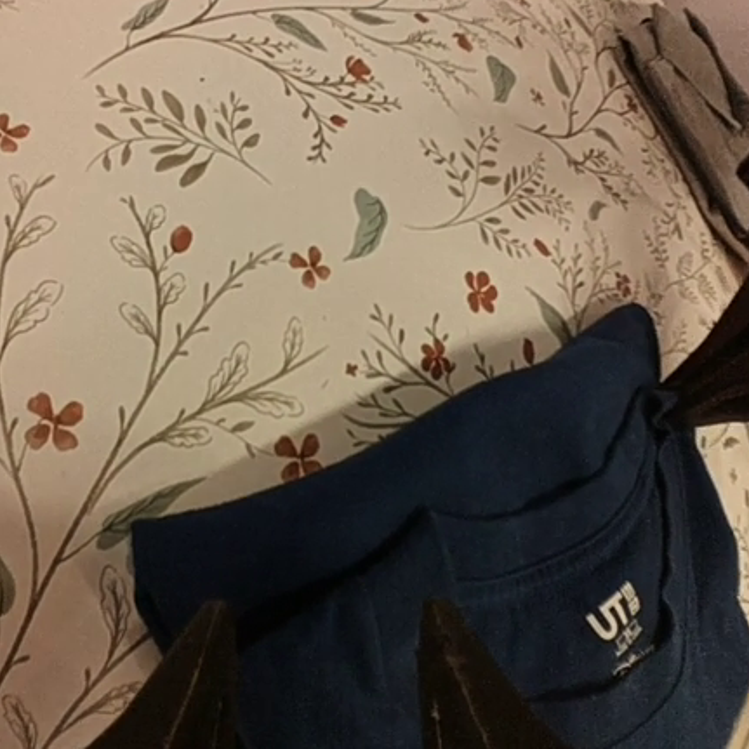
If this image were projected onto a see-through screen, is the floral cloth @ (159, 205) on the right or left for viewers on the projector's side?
Left.
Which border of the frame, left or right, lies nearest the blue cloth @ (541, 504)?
Right.
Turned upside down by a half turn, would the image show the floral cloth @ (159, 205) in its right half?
Yes.
